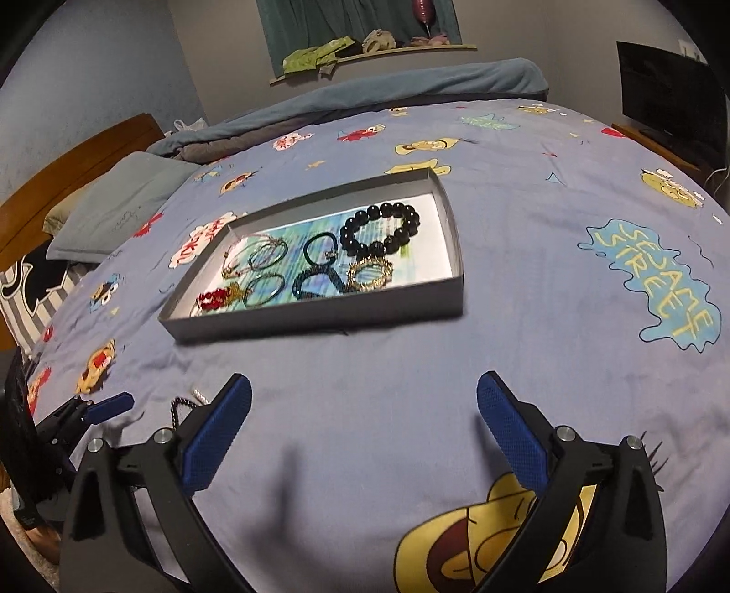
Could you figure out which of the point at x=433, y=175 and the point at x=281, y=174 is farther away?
Of the point at x=433, y=175 and the point at x=281, y=174, the more distant from the viewpoint is the point at x=281, y=174.

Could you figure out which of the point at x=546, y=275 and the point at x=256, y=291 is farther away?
Of the point at x=546, y=275 and the point at x=256, y=291, the more distant from the viewpoint is the point at x=256, y=291.

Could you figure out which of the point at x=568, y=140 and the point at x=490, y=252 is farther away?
Of the point at x=568, y=140 and the point at x=490, y=252, the more distant from the viewpoint is the point at x=568, y=140.

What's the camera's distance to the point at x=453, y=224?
From the viewpoint of this photo, the point at x=453, y=224 is 0.20 m away.

